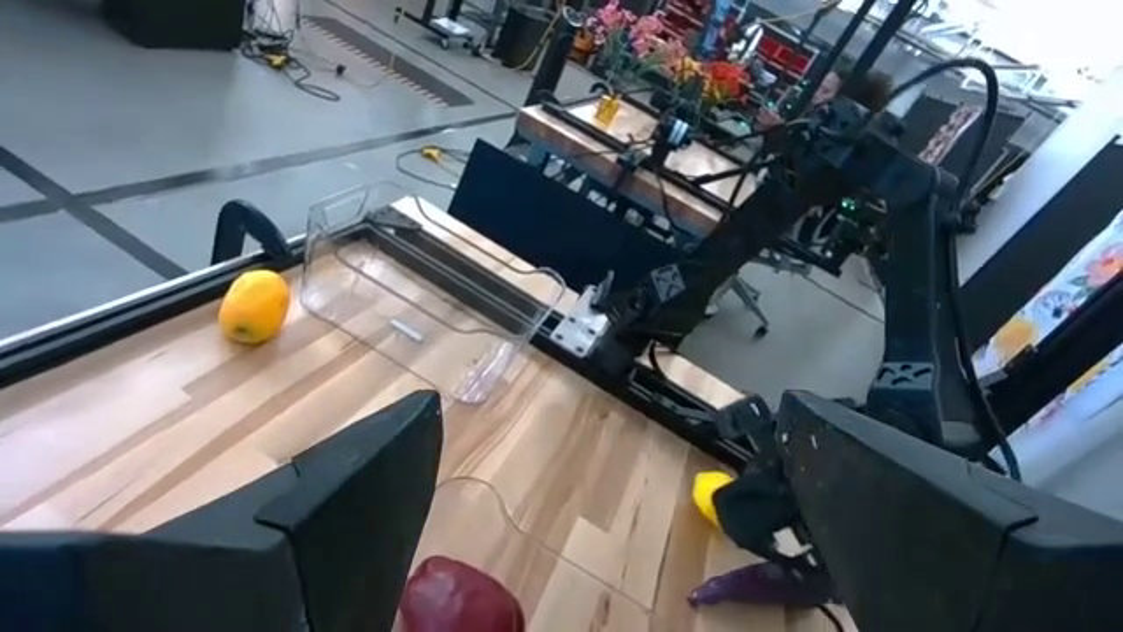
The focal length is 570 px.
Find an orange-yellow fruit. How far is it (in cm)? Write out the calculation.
Position in the image: (255, 301)
Edge pixels: (254, 271), (254, 343)
Size in the image = 343 − 271 = 72 px
Actual size ≈ 6.7 cm
Distance from the camera = focal length × actual size / size in the image = 570 × 6.7 / 72 = 53.0 cm
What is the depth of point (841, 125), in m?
0.464
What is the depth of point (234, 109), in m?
2.696
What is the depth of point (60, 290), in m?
1.503
